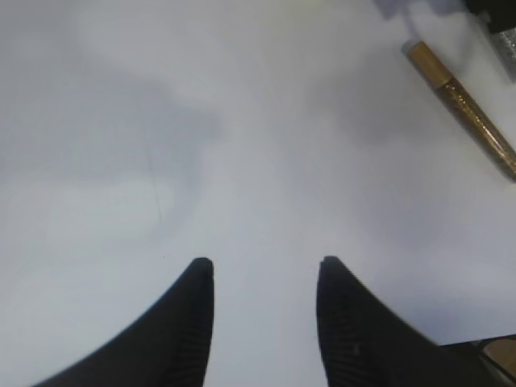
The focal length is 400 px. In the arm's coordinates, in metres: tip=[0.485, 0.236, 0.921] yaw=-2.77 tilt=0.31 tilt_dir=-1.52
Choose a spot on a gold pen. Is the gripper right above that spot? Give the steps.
Gold pen: pixel (441, 80)
Where the gripper would land: (241, 211)
Error right in the image: about 0.126 m
Error up in the image: about 0.085 m
Image right, in the arm's axes = (cos(yaw), sin(yaw)) = (cos(-2.77), sin(-2.77)) = (-0.932, -0.363)
Image up, in the arm's axes = (-sin(yaw), cos(yaw)) = (0.363, -0.932)
Move = error right * image right + error up * image up = 0.126 * (-0.932, -0.363) + 0.085 * (0.363, -0.932) = (-0.087, -0.125) m
Target = tip + move = (0.485, 0.236) + (-0.087, -0.125) = (0.398, 0.111) m
Distance to move = sqrt((-0.087)^2 + (-0.125)^2) = 0.152 m
Lined up (within 0.02 m)? 0.152 >= 0.02, so no
